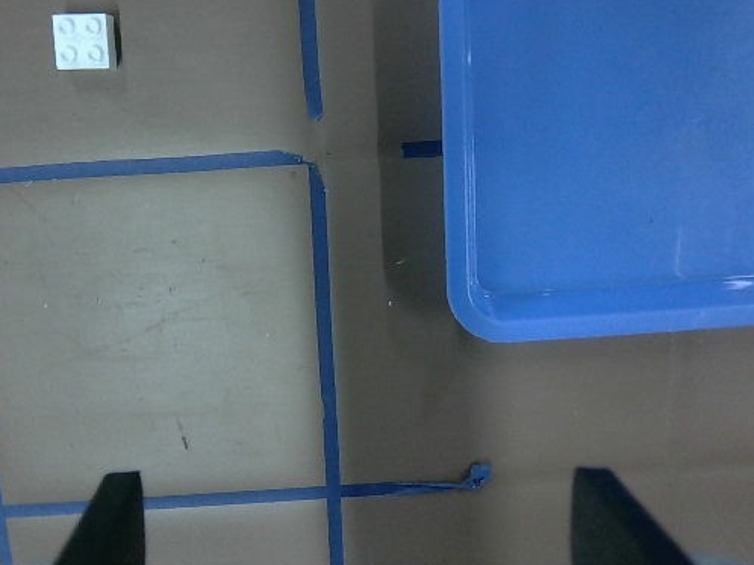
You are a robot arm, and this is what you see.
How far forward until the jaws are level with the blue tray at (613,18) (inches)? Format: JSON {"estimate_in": 11.8}
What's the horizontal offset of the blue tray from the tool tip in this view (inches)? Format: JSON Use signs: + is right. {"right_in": 7.0}
